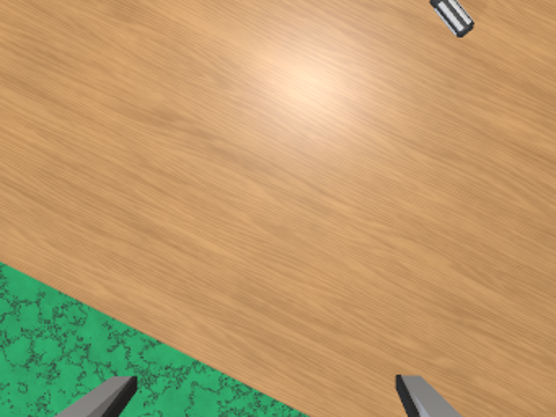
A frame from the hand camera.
Query: If you measured from the camera, would the spot at pixel column 87, row 385 or the spot at pixel column 545, row 227 be closer?
[A] the spot at pixel column 545, row 227 [B] the spot at pixel column 87, row 385
Result: A
Query: Let me know the depth of the spot at pixel column 155, row 170.
[A] 43.1 cm [B] 29.3 cm
Result: A
Query: Can you tell how far the spot at pixel column 284, row 158 is from the camera?
[A] 41.8 cm [B] 145.8 cm [C] 22.4 cm [D] 78.1 cm
Result: A
Query: Camera distance of the spot at pixel column 323, row 64?
[A] 63.3 cm [B] 16.8 cm [C] 26.1 cm [D] 40.7 cm
Result: D
Query: How far back from the lens is the spot at pixel column 468, row 328?
[A] 64.6 cm [B] 17.4 cm [C] 27.0 cm [D] 41.7 cm
Result: D
Query: Roughly how far is the spot at pixel column 468, row 328 from the spot at pixel column 284, row 158 in the actual scene?
[A] 22.0 cm [B] 40.7 cm
Result: A
